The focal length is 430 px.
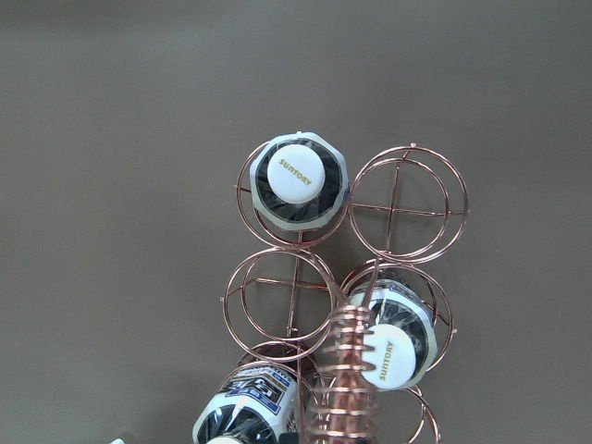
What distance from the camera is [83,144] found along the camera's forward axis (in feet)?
1.480

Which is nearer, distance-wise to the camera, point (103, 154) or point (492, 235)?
point (492, 235)

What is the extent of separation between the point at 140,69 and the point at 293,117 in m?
0.168

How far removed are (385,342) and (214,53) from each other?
334 millimetres

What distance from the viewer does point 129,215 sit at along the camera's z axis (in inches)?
17.64

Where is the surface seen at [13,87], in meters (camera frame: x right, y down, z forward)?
(-0.302, -0.147, 0.457)

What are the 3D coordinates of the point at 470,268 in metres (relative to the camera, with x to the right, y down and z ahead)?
(0.169, 0.043, 0.418)

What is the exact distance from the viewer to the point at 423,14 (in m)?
0.418

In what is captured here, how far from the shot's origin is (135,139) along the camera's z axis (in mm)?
446

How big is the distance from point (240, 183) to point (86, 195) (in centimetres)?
16.6

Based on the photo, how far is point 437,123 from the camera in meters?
0.418

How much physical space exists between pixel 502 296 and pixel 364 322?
0.720ft

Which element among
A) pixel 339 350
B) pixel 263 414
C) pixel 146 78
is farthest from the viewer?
pixel 146 78

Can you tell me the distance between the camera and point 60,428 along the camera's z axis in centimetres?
45.9

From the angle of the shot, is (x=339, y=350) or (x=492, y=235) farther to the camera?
(x=492, y=235)

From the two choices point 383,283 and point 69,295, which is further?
point 69,295

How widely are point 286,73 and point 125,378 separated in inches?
14.05

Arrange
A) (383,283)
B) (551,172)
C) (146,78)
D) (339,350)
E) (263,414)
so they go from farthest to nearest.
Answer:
(146,78) > (551,172) > (383,283) > (263,414) > (339,350)

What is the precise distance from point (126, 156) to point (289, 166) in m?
0.259

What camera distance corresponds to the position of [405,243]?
423mm

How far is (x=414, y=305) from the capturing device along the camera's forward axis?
28.3cm

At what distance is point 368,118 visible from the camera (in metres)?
0.425

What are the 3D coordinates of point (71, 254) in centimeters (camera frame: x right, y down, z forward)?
(-23.7, 3.2, 45.4)
